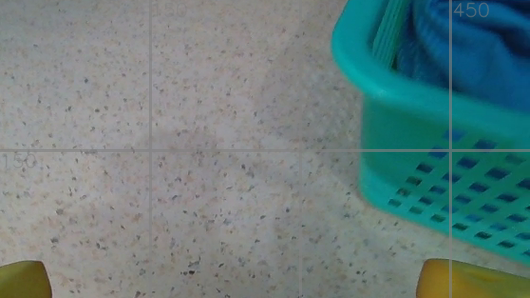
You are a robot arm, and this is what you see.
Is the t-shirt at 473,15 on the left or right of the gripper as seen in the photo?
right
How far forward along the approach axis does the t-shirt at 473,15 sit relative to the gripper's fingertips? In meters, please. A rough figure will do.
around 0.14 m
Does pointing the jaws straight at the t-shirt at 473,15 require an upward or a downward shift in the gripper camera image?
up
